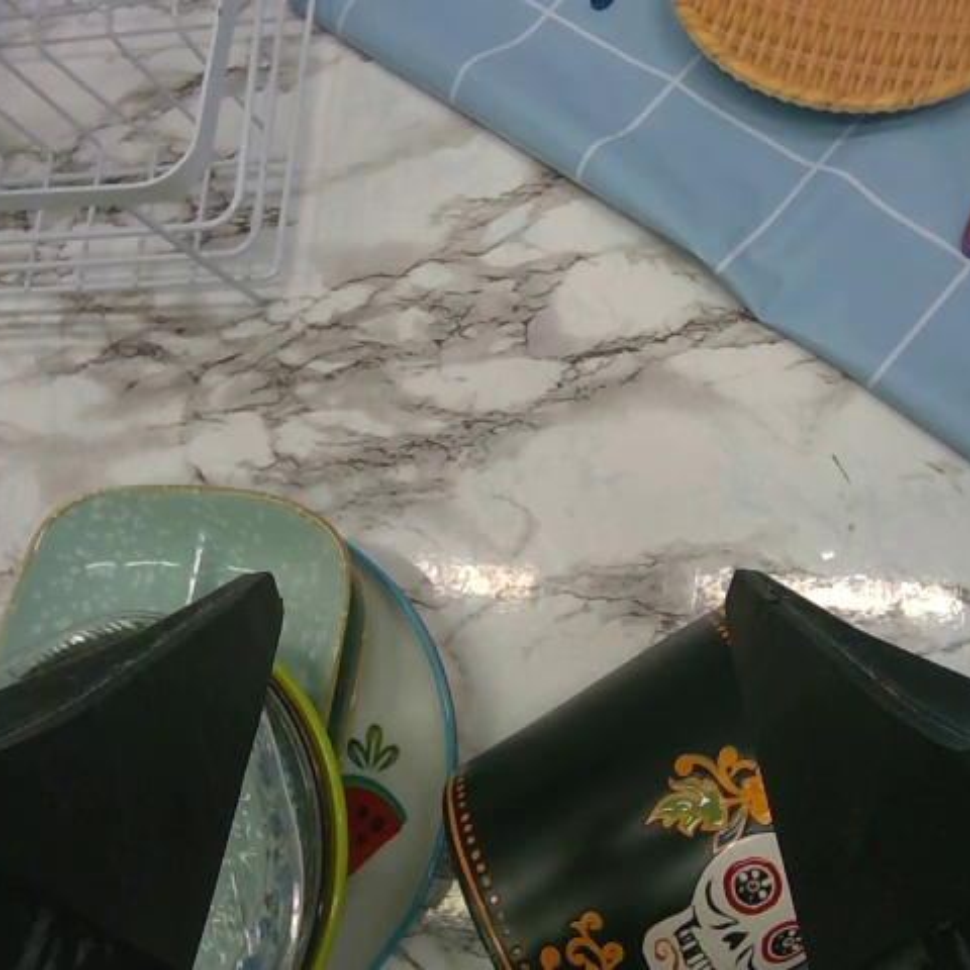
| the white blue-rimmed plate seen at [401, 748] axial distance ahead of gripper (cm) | 4.1 |
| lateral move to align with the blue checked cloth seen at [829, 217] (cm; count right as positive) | +14.1 |
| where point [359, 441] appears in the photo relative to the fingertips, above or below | above |
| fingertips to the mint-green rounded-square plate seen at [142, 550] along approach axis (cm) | 10.4 |
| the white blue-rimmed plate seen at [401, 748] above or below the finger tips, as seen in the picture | below |
